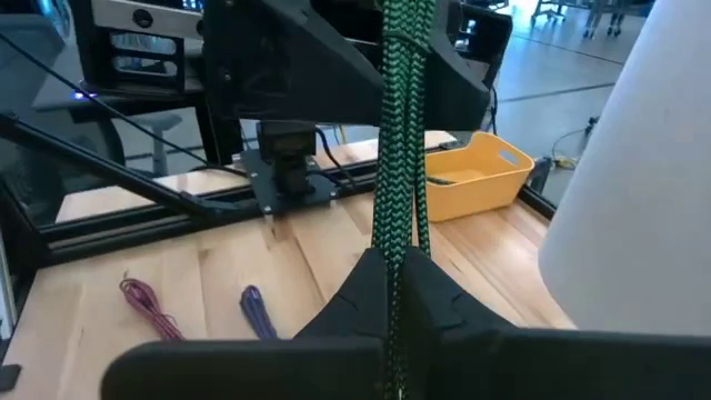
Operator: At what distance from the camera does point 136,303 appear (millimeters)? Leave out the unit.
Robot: 417
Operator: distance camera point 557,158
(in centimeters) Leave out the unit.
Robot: 248.4
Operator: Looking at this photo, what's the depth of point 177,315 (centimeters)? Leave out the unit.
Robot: 41.7
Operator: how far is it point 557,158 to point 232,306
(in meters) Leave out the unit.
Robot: 2.624
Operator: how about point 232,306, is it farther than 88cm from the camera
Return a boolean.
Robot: false
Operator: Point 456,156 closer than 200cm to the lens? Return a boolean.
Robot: true
